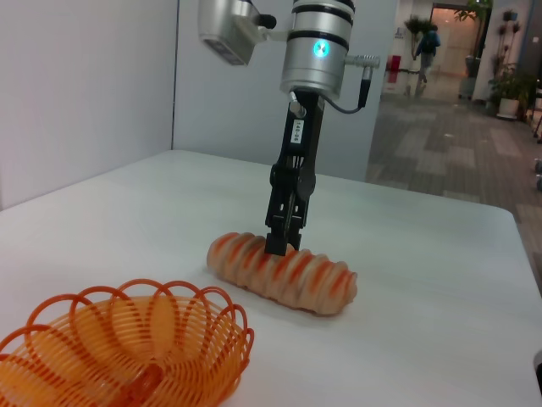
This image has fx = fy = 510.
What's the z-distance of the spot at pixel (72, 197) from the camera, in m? I'd say 0.645 m.
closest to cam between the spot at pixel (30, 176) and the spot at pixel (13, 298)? Going with the spot at pixel (13, 298).
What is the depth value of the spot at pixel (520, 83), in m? Close to 4.286 m.
